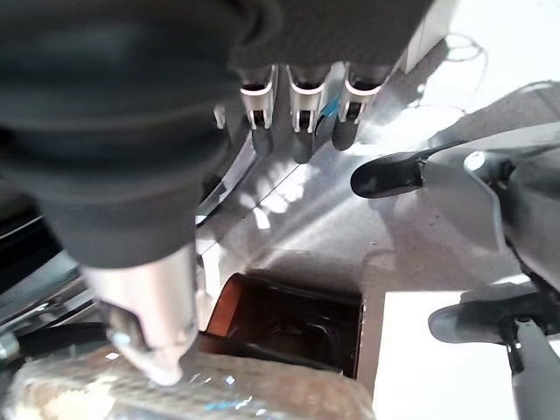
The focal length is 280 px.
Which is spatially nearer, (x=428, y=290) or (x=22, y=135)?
(x=22, y=135)

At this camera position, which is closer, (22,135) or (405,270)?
(22,135)

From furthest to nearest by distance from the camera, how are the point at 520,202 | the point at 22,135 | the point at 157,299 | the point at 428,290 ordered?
1. the point at 428,290
2. the point at 520,202
3. the point at 157,299
4. the point at 22,135

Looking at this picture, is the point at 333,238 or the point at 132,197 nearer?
the point at 132,197

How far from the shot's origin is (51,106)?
0.145 feet

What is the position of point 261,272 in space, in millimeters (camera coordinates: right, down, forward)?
(-14, 124, 692)

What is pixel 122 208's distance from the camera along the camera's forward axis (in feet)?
0.193

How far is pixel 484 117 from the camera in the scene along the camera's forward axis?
46.9cm

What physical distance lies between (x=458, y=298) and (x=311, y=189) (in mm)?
366

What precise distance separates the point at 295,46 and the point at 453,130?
0.550 m

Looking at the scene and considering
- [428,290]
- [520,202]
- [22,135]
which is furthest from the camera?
[428,290]

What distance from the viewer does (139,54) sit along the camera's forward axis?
0.044 metres

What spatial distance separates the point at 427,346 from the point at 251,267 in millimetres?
424

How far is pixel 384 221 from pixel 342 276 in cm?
15.0

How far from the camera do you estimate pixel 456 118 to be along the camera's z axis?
483 mm

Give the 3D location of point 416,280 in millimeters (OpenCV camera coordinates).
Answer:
(306, 117, 568)

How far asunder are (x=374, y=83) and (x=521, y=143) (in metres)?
0.169

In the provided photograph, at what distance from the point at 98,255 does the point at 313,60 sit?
0.228 feet

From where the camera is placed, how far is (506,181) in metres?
0.192

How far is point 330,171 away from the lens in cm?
55.9

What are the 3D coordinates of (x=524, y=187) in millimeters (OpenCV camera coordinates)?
(160, -22, 171)

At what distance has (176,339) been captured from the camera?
0.088 metres

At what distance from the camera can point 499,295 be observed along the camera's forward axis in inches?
20.71
